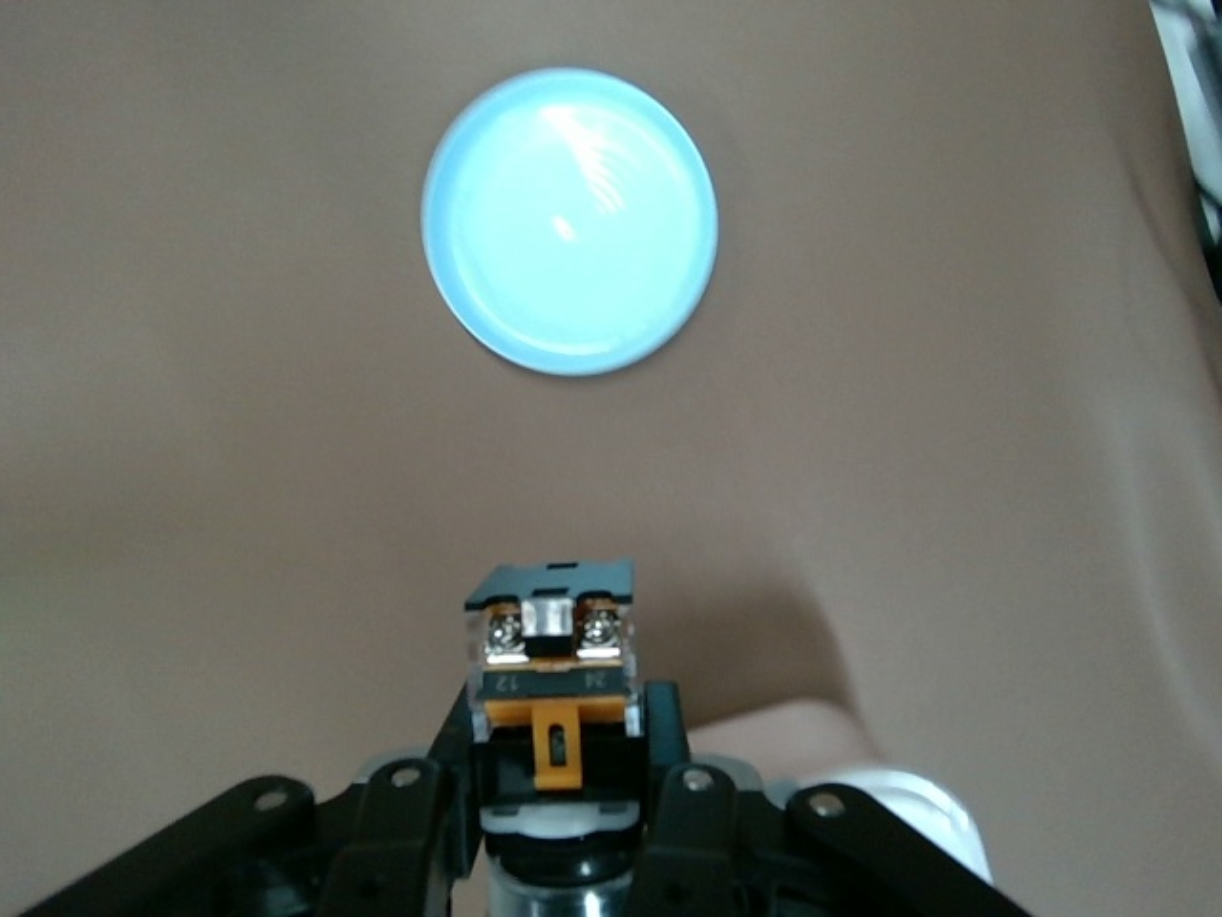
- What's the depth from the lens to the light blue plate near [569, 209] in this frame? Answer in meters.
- That's 0.480 meters.
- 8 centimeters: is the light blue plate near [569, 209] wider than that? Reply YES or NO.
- YES
